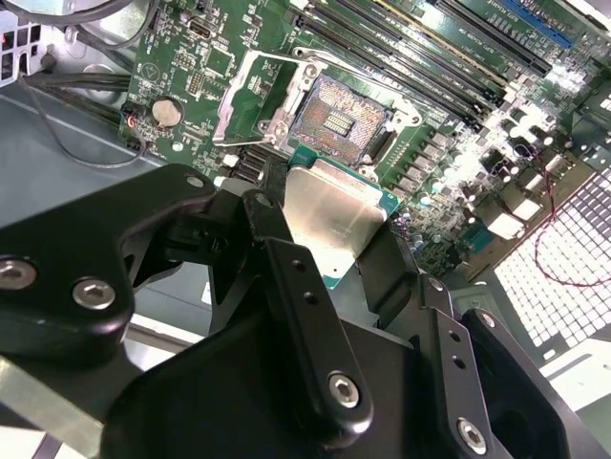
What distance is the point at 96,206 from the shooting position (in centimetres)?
8.1

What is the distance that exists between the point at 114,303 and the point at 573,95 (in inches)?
12.17

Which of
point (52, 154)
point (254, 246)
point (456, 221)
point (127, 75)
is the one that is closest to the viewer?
point (254, 246)

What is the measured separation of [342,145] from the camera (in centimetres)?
28.2

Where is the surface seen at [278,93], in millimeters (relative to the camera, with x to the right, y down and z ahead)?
(-18, -94, 264)

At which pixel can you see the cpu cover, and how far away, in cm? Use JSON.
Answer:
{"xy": [245, 96], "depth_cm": 26.5}

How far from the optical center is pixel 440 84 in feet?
0.835

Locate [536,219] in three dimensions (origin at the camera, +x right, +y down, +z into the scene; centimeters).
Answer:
(17.5, -0.6, 28.3)

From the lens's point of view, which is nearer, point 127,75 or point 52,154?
point 52,154

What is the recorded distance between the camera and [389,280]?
0.130m

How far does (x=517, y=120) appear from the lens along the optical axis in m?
0.266

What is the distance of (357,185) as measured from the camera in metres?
0.151

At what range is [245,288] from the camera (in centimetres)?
9.6

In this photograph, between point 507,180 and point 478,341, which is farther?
point 507,180

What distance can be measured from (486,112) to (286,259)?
23.0cm

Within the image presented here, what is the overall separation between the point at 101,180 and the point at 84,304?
0.218 meters

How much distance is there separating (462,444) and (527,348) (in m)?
0.225

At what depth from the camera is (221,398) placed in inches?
2.41
